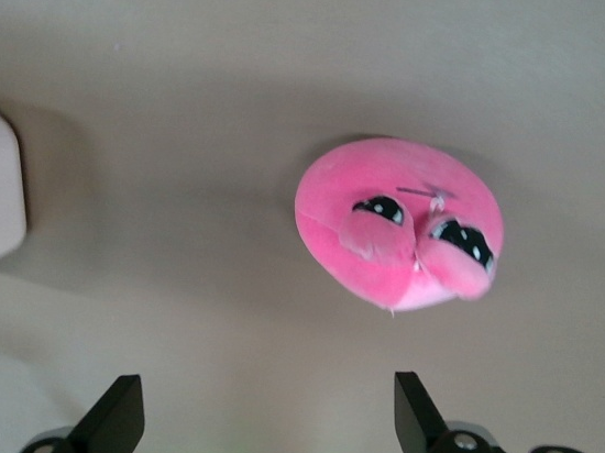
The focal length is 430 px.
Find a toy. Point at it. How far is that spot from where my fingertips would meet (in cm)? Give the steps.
Where the fingertips would meet: pixel (269, 378), depth ≈ 16.4 cm
Toy: pixel (396, 219), depth ≈ 28.3 cm
Forward = object depth - fingertip depth = 28.3 - 16.4 = 11.9 cm
Right of the fingertips ≈ 7.7 cm
Down from the fingertips ≈ -6.3 cm
Straight-line distance = √(forward² + right² + down²) = √(11.9² + 7.7² + (-6.3)²) = 15.5 cm
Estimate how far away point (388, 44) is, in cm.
40.8
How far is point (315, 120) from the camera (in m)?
0.45
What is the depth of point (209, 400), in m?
0.63
